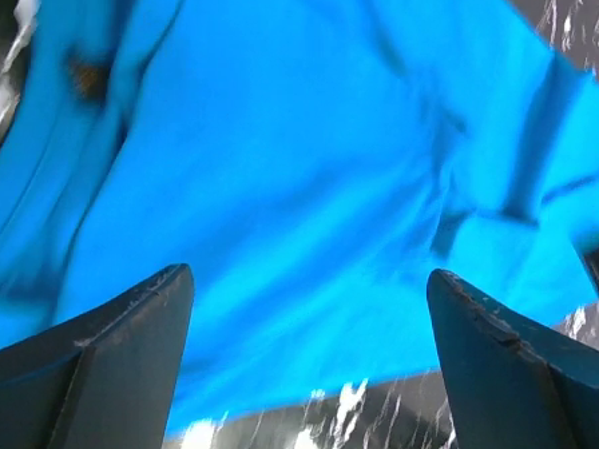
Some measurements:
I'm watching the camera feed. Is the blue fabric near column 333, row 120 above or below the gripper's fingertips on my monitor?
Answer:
above
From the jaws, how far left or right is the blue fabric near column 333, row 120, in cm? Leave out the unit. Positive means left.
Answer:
-1
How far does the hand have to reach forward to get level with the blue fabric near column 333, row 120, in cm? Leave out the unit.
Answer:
10
